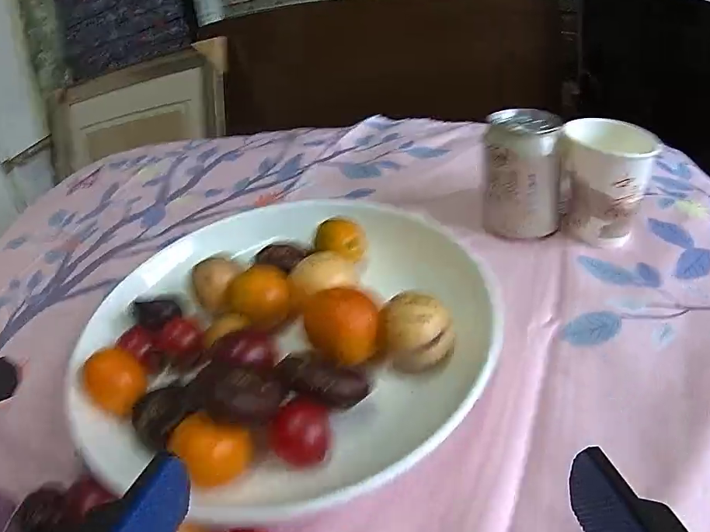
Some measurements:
Operator: To move the view from the paper cup over to the striped pale fruit seen at (418,331), should the camera pan right or left?
Robot: Left
Operator: If a tape measure were stretched from the paper cup to the striped pale fruit seen at (418,331), which way would it unroll in the image, right or left?
Robot: Left
Operator: If the photo is revealed on screen with an upward wipe, which of the striped pale fruit seen at (418,331) or the paper cup shows up first?
Robot: The striped pale fruit
